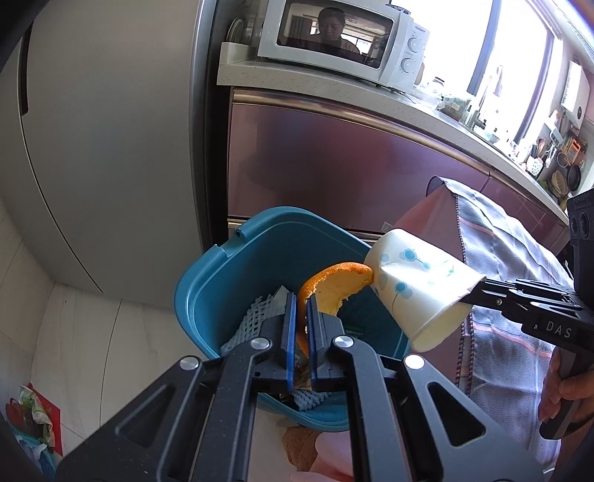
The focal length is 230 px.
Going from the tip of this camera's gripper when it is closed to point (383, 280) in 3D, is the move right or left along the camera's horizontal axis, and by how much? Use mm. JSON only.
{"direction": "right", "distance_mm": 58}

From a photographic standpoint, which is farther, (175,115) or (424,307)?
(175,115)

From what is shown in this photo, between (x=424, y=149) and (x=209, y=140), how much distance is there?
1.578ft

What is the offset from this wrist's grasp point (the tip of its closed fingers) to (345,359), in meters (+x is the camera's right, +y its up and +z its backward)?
(0.017, -0.008, 0.058)

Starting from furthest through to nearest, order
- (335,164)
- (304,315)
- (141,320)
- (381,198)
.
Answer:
(141,320)
(381,198)
(335,164)
(304,315)

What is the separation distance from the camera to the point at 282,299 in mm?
327

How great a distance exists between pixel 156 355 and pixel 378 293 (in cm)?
78.9

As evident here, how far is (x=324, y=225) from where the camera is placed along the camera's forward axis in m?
0.261

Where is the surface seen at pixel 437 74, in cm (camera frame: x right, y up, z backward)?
(67.6, 81.3, -74.0)

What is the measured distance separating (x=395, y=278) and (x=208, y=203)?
1.686 ft

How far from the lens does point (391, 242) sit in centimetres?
16.7

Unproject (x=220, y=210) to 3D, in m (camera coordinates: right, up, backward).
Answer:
(-0.215, 0.080, -0.589)

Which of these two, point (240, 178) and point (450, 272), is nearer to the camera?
point (450, 272)

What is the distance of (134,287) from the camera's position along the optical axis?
0.611 meters

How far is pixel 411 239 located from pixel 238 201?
452 mm

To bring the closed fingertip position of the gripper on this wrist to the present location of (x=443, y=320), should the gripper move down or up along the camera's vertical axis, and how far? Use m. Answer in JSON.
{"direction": "down", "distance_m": 0.022}

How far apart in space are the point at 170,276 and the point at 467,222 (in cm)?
68.5

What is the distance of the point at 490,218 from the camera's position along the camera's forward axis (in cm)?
26.8

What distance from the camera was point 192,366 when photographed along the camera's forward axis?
63mm

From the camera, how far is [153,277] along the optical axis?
0.570 metres

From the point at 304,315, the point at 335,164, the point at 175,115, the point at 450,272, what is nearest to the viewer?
the point at 304,315

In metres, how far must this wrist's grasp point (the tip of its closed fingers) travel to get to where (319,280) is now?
0.016

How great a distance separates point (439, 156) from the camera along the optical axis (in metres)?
0.455

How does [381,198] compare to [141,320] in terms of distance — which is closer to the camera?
[381,198]

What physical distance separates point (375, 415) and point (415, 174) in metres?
0.563

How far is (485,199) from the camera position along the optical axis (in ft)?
0.998

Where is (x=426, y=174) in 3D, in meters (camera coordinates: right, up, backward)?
(0.318, 0.164, -0.493)
